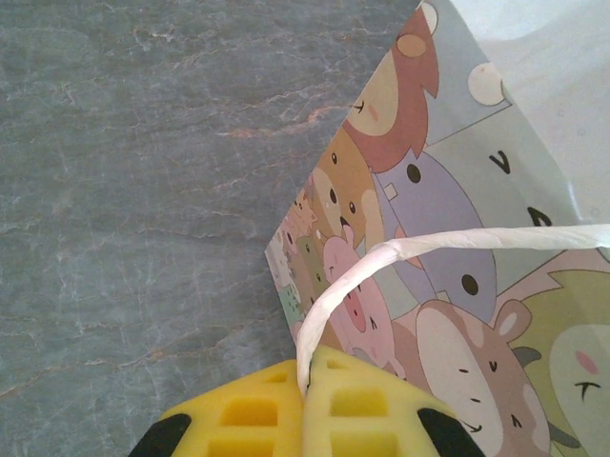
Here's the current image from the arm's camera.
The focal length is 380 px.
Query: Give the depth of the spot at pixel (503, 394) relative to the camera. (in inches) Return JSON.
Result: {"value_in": 4.1}
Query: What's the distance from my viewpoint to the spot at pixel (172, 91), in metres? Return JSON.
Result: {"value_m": 0.355}
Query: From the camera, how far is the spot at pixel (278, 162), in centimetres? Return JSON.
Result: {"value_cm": 36.1}
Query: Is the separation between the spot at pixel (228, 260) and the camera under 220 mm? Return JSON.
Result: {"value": false}
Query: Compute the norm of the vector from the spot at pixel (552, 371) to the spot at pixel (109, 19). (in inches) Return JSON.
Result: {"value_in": 17.2}
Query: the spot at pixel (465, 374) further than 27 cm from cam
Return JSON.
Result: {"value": false}
